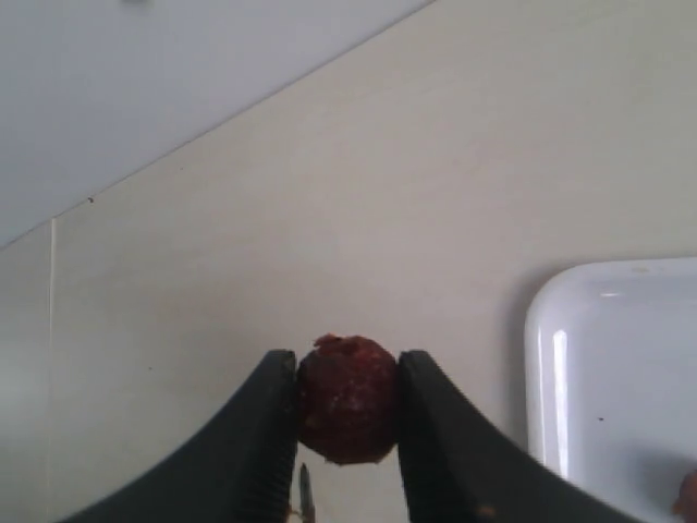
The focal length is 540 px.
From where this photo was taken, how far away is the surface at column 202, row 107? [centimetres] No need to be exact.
Maybe 44 cm.
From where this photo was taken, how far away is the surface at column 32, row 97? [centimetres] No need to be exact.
Around 42 cm.
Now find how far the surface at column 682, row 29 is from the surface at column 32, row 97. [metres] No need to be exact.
Roughly 0.43 m in a straight line.
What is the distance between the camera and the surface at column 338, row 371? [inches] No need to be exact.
The camera is 4 in from the surface at column 338, row 371.
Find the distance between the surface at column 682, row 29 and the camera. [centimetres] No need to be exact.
It's roughly 21 cm from the lens.
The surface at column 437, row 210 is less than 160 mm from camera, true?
No.
